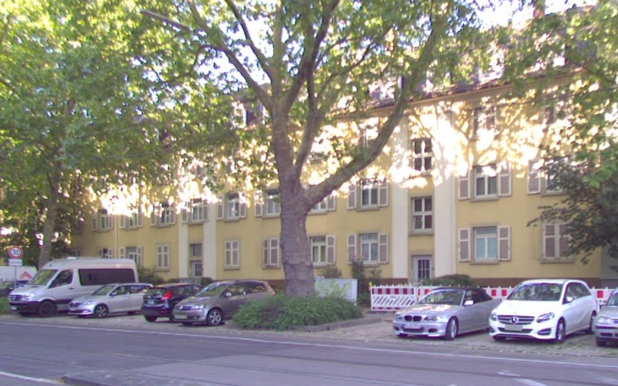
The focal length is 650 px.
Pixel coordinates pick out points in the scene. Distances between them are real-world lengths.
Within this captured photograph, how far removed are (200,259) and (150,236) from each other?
527 cm

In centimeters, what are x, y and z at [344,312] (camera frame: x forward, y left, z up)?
(2153, -122, -391)

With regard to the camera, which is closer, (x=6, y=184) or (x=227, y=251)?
(x=227, y=251)

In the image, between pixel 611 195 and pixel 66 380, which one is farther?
pixel 611 195

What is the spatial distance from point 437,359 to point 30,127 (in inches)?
833

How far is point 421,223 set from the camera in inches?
1273

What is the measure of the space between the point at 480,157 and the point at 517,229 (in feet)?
12.9

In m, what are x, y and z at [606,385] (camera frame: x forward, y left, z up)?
(8.45, -4.09, -2.55)

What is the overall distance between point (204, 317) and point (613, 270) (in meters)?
16.6

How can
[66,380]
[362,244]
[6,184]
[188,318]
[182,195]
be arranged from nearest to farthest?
[66,380]
[188,318]
[362,244]
[182,195]
[6,184]

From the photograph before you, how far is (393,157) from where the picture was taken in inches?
1327

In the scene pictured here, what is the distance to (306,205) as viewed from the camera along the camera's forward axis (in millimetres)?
22410

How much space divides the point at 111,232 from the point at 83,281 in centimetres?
1894

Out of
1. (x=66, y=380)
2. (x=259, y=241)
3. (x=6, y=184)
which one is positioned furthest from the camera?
(x=6, y=184)

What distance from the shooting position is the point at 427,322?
651 inches

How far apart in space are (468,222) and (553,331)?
52.1ft

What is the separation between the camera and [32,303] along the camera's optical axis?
2844 cm

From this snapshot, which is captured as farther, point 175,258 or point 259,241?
point 175,258

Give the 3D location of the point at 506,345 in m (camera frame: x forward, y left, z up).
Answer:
(15.54, -4.93, -3.67)

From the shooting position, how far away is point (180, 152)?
119ft

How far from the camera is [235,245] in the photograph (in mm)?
40644

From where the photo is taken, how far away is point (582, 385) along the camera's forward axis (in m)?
8.48

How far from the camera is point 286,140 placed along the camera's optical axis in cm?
2302
